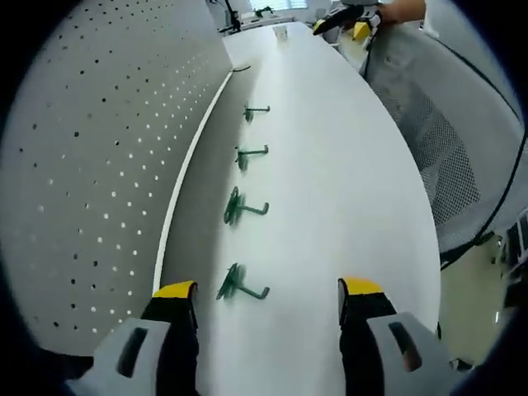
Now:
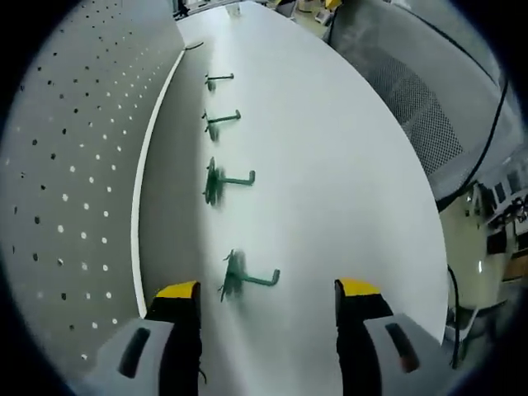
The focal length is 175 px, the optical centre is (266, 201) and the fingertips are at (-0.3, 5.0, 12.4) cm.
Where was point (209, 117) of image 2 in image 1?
[241, 149]
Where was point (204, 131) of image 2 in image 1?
[234, 161]
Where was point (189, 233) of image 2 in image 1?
[207, 243]
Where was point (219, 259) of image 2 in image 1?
[226, 269]
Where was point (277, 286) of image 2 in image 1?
[266, 300]
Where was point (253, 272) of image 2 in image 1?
[248, 284]
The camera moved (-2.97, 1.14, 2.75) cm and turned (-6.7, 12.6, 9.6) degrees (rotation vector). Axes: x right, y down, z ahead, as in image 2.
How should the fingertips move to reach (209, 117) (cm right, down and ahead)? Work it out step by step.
Match in image 1: (241, 149)
Lens distortion: too large to triangulate
Estimated depth: about 19.8 cm
Right of the camera: about -7.3 cm
Down from the camera: about -10.8 cm
Offset = (right, down, depth) - fingertips = (-7.3, -10.8, 19.8) - (-0.3, 5.0, 12.4) = (-7.0, -15.8, 7.4) cm
Would closing now pinch that exact spot? no
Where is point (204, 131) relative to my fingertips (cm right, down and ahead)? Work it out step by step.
Match in image 1: (234, 161)
Lens distortion: too large to triangulate
Estimated depth: about 19.1 cm
Right of the camera: about -7.6 cm
Down from the camera: about -8.5 cm
Offset = (right, down, depth) - fingertips = (-7.6, -8.5, 19.1) - (-0.3, 5.0, 12.4) = (-7.3, -13.5, 6.7) cm
Would closing now pinch that exact spot? no
